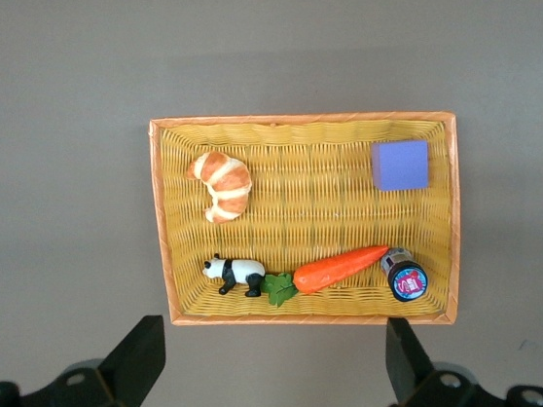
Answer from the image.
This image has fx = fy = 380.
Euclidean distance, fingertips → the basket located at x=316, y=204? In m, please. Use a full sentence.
From the fingertips, the distance to the basket located at x=316, y=204 comes to 0.393 m.
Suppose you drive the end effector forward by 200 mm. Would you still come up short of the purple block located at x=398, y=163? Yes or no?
yes
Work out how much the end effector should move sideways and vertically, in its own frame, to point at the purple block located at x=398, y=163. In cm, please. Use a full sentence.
The in-plane displacement from the gripper axis to the purple block located at x=398, y=163 amounts to 13.6 cm to the right and 7.7 cm up.
